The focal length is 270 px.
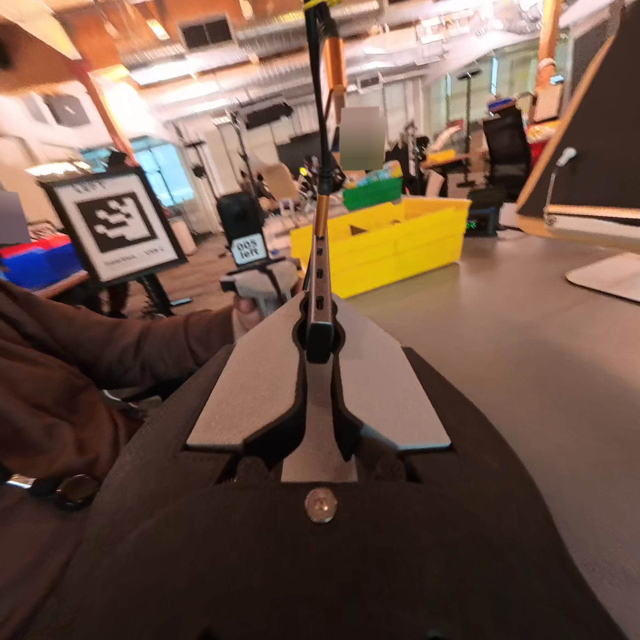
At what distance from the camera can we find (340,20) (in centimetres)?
366.3

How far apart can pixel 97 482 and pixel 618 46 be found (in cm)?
70.6

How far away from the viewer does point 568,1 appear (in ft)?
14.781

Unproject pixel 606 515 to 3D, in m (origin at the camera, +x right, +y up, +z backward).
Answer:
(0.161, -0.110, -0.150)

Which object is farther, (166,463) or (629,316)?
(629,316)

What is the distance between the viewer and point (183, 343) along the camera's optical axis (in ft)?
1.365

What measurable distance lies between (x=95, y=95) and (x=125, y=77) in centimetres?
72.3

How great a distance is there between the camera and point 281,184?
186.5cm

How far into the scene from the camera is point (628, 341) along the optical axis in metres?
0.254

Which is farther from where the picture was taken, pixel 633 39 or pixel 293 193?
pixel 293 193

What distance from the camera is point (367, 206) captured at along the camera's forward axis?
135.5 cm

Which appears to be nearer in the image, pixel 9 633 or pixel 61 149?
pixel 9 633

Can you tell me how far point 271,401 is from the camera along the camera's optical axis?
0.244 ft

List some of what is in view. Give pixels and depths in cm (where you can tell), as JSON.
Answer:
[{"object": "grey worktop", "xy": [485, 346], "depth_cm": 29.0}, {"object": "hub", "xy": [320, 294], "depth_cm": 10.4}, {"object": "orange-ended usb-c cable", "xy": [321, 214]}]

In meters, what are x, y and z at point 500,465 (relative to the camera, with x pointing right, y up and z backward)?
(0.040, -0.033, -0.060)

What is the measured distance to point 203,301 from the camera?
9.636 feet

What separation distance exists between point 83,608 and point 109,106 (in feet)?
19.883

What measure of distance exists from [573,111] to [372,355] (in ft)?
1.496
